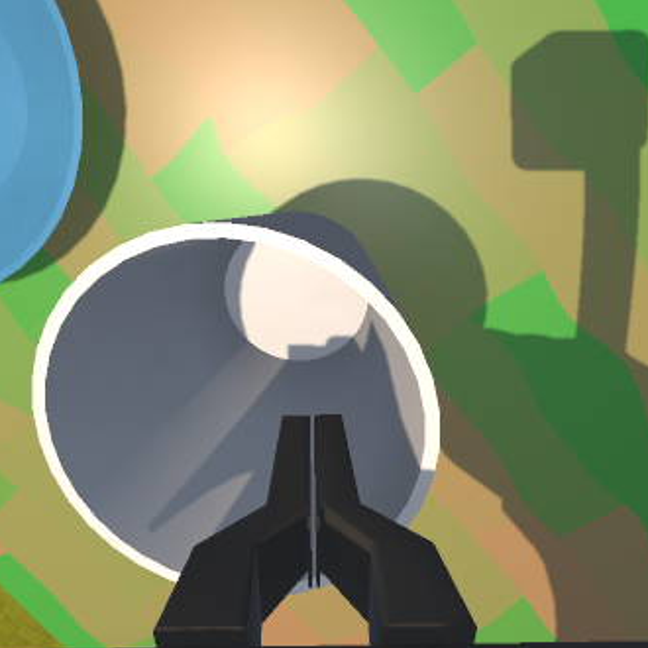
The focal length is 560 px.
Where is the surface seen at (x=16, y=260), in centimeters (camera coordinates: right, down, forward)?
(-11.2, -2.4, 19.7)

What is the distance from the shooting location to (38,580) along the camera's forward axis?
282 millimetres

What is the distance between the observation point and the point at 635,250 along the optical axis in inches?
7.88

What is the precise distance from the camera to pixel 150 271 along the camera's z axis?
14.0 cm

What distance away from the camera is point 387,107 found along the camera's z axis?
7.51 inches

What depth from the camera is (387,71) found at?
0.612 feet

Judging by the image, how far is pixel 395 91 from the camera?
189 millimetres

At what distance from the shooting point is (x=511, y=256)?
0.672 feet

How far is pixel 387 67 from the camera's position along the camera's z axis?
186 mm

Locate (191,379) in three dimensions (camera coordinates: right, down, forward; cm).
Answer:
(-4.4, 1.8, 18.3)
